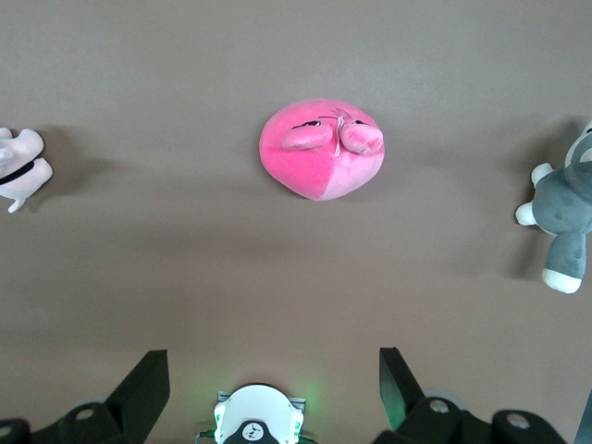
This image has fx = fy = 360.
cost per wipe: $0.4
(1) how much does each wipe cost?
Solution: $0.4 per wipe
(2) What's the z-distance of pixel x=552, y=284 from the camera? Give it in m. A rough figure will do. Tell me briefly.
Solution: The depth of pixel x=552, y=284 is 0.56m.
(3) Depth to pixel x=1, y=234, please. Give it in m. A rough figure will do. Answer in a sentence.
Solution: The distance between the camera and pixel x=1, y=234 comes out to 0.67m.
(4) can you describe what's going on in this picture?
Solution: three soft toys are spread out on a plain greyish-beige surface, with a round pink one in the middle and two others partly cut off at the left and right edges. along the bottom you can see black gripper parts and a white device with a greenish glow.
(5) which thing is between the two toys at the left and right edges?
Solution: the round pink plush with a face is between them.
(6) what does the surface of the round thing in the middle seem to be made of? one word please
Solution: fabric
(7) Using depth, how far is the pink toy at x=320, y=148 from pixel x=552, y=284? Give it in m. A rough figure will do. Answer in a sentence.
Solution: A straight line from the pink toy at x=320, y=148 to pixel x=552, y=284 would be 0.43m long.
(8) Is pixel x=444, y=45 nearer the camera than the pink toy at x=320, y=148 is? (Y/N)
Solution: N
